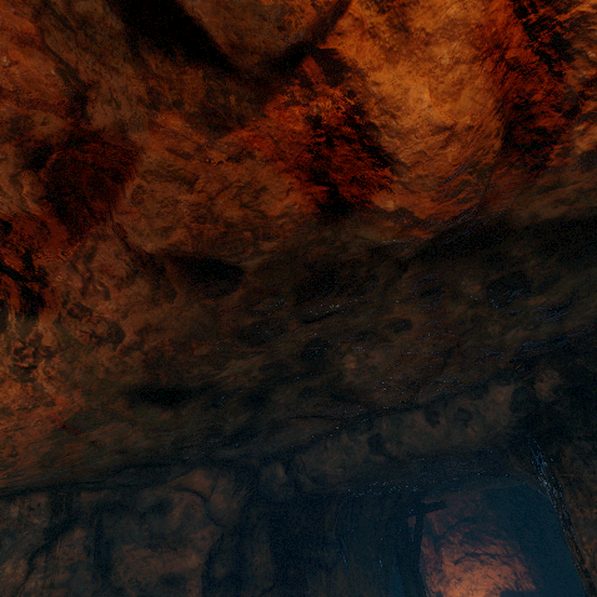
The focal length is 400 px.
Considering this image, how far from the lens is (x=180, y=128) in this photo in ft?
6.40

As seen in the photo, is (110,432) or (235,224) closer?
(235,224)

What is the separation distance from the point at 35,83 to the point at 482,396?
695 centimetres

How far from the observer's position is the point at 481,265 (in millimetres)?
3871

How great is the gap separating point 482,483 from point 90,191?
41.0 feet

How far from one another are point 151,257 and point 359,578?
388 inches

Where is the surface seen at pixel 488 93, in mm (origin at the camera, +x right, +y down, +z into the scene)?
(962, -1036, 1908)

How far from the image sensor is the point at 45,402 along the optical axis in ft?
12.5

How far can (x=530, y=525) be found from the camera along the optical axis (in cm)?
1335

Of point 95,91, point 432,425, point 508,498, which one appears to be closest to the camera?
point 95,91

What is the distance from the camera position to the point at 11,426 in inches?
156

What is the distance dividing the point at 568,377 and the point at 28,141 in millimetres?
6963

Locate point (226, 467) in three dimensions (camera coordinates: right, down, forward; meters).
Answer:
(-1.36, 3.28, 8.05)

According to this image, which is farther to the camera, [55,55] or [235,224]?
[235,224]

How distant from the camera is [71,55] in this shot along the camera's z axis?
181cm

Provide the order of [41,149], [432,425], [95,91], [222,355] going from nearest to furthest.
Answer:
[95,91], [41,149], [222,355], [432,425]

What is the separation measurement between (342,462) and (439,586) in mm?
10303

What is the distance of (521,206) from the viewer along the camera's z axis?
3.08 m

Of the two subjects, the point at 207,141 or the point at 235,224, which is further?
the point at 235,224

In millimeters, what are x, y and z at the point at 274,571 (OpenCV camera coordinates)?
(-434, 5264, 8004)

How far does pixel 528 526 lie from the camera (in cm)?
1334

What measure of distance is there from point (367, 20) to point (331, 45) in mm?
186

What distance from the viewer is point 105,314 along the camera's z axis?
3321 mm
